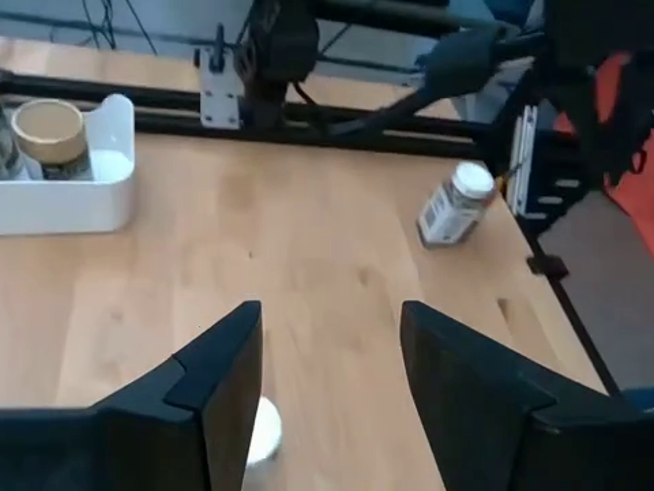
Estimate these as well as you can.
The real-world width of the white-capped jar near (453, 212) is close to 60 millimeters.
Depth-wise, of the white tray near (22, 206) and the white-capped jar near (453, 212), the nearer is the white tray.
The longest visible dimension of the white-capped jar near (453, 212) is 114 millimeters.
